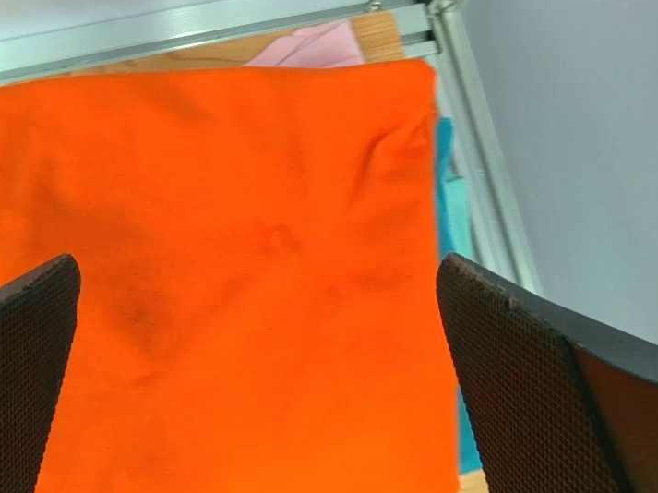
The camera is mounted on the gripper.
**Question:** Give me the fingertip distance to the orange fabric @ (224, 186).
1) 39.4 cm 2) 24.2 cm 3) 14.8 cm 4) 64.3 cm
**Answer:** 3) 14.8 cm

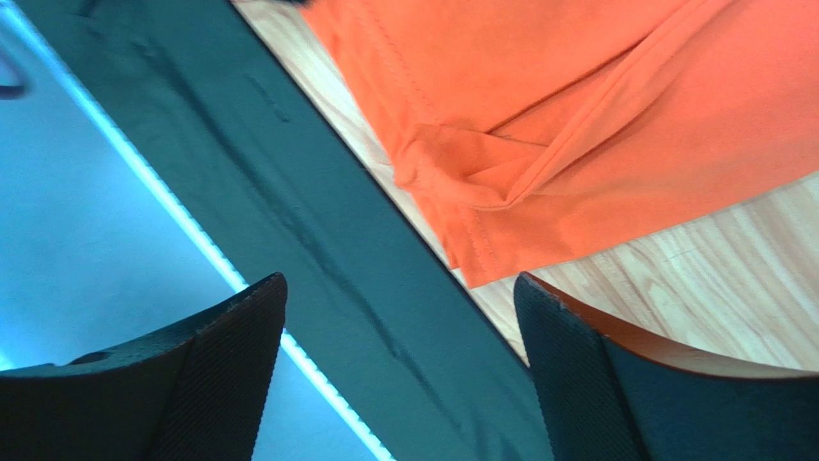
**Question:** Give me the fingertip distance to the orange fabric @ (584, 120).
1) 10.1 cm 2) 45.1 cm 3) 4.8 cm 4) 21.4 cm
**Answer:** 1) 10.1 cm

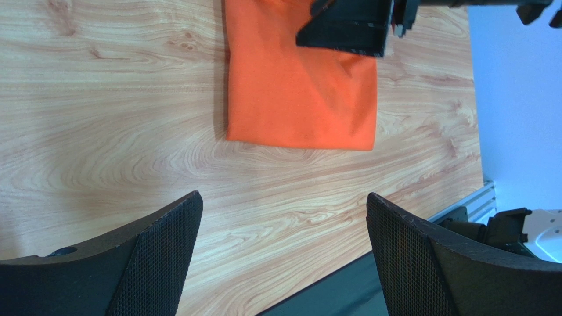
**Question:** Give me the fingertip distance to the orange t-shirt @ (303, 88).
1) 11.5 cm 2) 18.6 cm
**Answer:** 2) 18.6 cm

